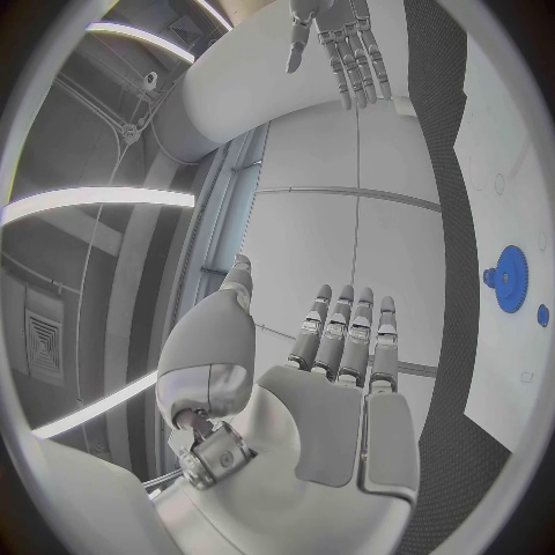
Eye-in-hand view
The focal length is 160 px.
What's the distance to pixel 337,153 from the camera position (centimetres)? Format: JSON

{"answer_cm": 109.3}

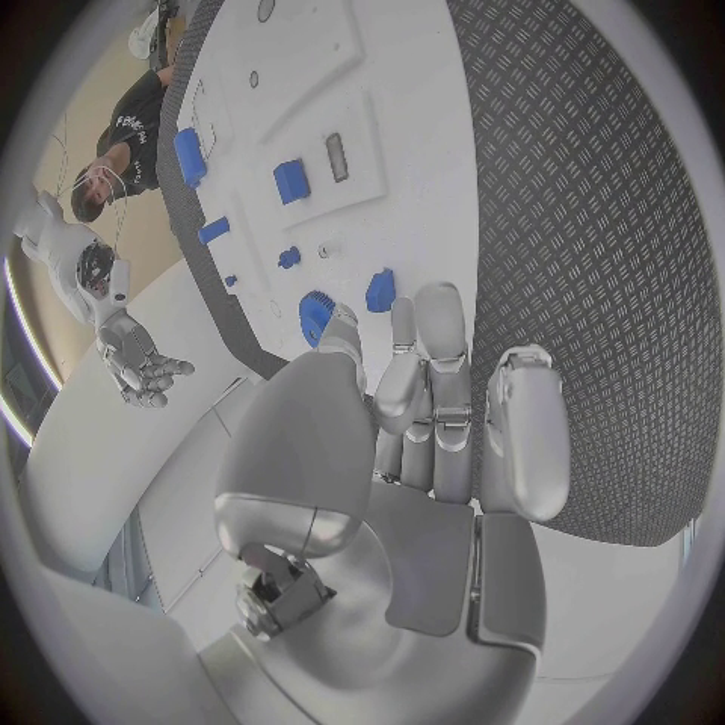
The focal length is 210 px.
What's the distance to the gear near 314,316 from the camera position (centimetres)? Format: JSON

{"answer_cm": 18.0}

